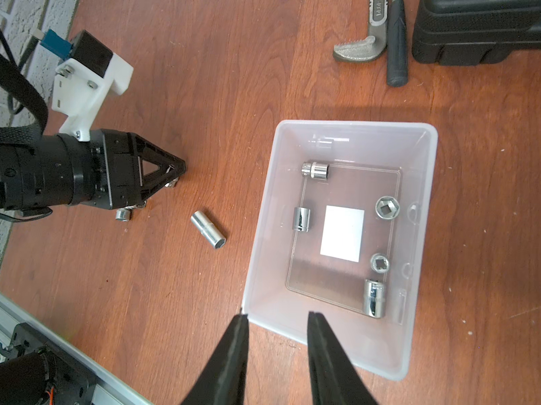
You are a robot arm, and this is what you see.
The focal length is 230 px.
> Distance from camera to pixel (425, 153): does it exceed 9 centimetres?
yep
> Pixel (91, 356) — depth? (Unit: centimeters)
roughly 32.5 centimetres
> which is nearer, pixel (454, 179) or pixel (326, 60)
pixel (454, 179)
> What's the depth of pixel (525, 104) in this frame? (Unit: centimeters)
roughly 17.6 centimetres
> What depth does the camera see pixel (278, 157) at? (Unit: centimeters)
roughly 18.2 centimetres
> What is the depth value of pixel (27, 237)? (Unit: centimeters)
roughly 44.5 centimetres
